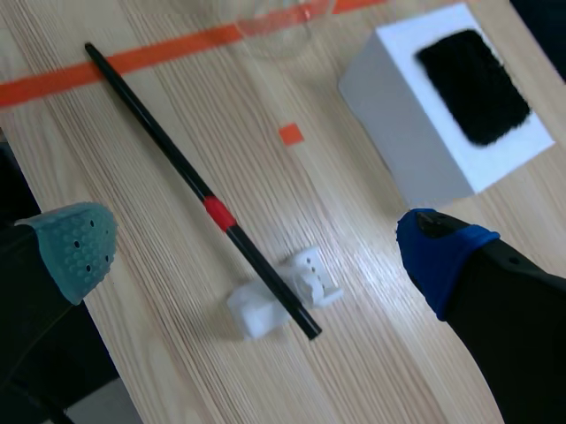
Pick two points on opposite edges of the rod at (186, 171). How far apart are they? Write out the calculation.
Physical size: about 29.5 cm
Edges: (85, 45), (317, 335)
Size in the image = sqrt((317 - 85)^2 + (335 - 45)^2) = 371 px
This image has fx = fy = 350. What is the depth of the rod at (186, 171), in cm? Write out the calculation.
Distance from the camera = focal length * physical size / size in the image = 350 * 29.5 / 371 = 27.8 cm
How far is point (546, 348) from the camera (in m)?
0.064
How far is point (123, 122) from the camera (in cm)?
28.0
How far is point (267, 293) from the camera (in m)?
0.258
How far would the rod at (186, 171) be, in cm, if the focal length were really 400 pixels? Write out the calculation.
Distance from the camera = focal length * physical size / size in the image = 400 * 29.5 / 371 = 31.8 cm
